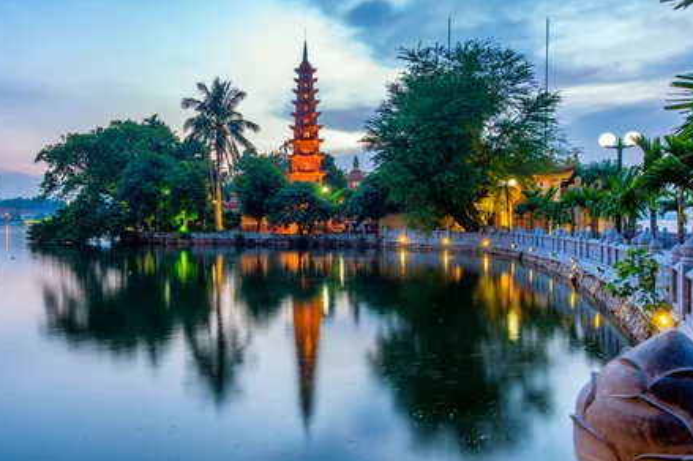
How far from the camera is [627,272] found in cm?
1053

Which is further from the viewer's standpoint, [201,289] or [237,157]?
[237,157]

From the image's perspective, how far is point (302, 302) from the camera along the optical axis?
15.5 m

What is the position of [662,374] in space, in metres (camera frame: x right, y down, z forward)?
(0.80, 0.37, 1.55)

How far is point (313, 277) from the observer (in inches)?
841

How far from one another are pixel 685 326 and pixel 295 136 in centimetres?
5002

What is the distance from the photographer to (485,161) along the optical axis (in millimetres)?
31400

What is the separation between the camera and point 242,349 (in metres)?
10.1

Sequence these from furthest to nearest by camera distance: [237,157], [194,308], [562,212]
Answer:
[237,157]
[562,212]
[194,308]

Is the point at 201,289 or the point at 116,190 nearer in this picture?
the point at 201,289

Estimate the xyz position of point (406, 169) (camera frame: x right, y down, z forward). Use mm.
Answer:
(3014, -3096, 30266)

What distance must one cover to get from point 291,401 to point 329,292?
32.3ft

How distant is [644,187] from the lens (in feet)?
37.3

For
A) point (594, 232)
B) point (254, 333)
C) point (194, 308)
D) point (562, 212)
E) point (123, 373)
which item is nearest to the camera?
point (123, 373)

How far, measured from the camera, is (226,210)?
170 ft

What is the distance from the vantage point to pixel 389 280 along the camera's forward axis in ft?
66.4

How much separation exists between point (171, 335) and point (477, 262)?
58.8ft

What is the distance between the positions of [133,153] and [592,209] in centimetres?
3859

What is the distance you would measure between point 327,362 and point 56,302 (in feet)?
32.9

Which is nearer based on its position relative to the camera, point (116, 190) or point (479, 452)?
point (479, 452)

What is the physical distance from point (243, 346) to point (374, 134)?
2281 cm

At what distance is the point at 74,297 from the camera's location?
1657 centimetres

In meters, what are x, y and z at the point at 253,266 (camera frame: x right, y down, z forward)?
(-4.15, 1.57, 26.02)
